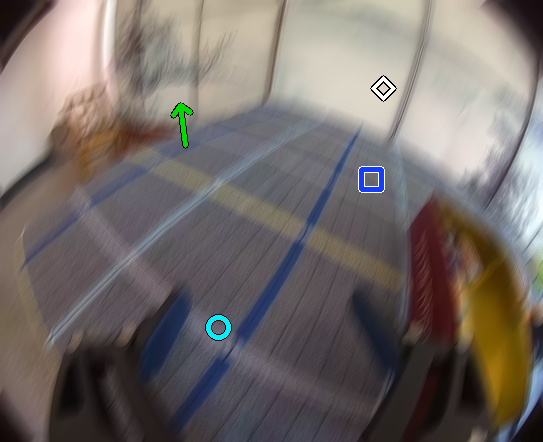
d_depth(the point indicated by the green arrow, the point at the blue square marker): 70.6 cm
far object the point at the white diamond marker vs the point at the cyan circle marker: the point at the white diamond marker
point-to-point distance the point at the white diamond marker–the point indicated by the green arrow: 105.9 cm
